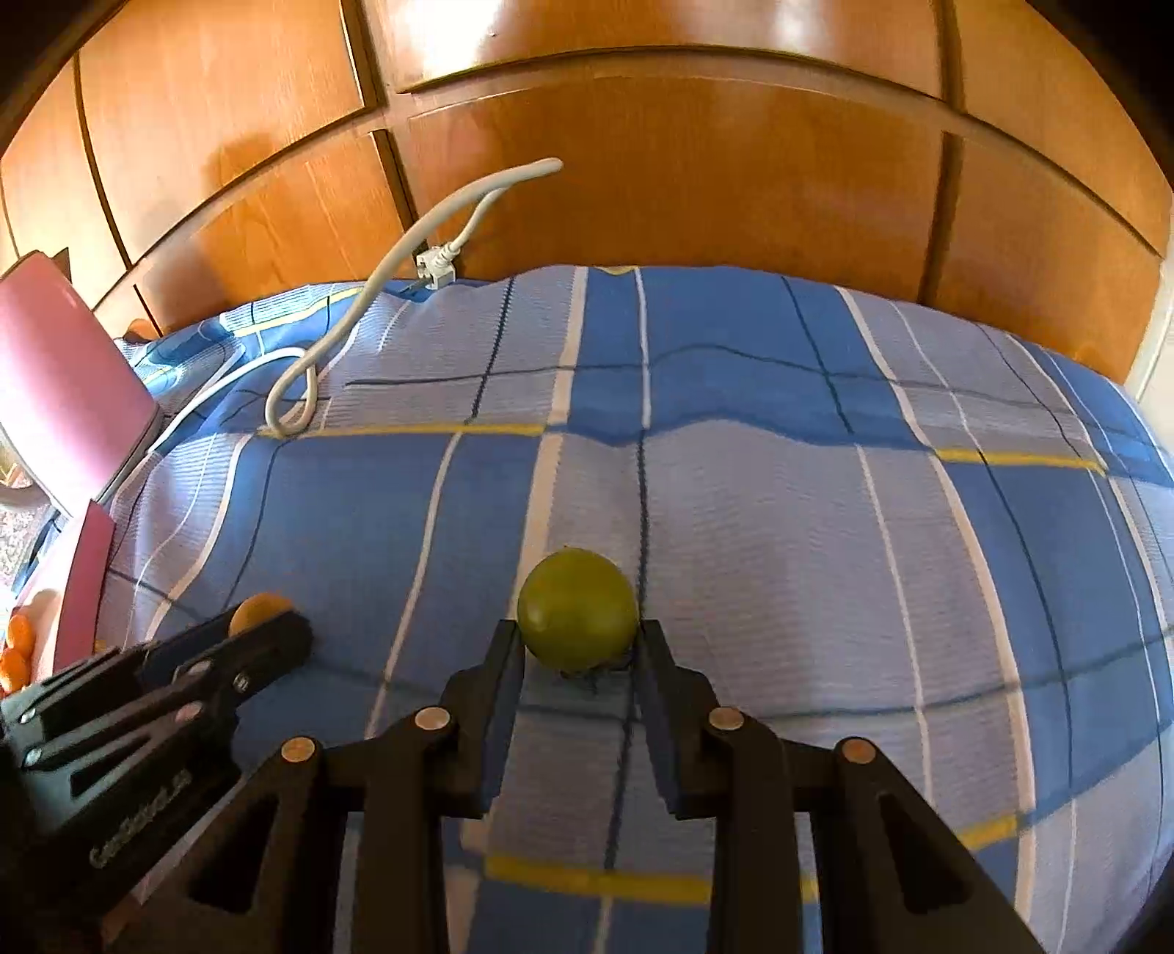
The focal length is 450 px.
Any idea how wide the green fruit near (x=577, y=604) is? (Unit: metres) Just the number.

0.030

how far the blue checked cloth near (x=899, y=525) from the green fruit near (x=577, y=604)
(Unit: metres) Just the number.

0.121

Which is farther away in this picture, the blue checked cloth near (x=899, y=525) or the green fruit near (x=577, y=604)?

blue checked cloth

